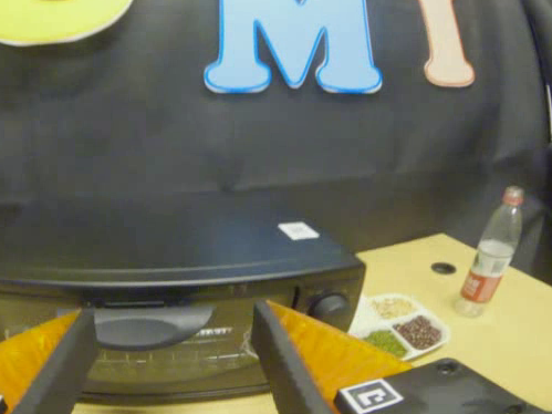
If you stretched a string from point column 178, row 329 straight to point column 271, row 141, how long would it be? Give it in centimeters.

About 45.1 cm.

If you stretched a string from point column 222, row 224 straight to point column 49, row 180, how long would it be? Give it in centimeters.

About 32.7 cm.

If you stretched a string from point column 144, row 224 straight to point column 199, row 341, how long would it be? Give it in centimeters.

About 16.3 cm.

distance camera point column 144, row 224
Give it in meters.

0.373 m.

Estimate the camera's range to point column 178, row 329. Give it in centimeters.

24.0 cm, roughly.

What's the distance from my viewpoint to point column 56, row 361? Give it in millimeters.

About 93 mm from the camera.

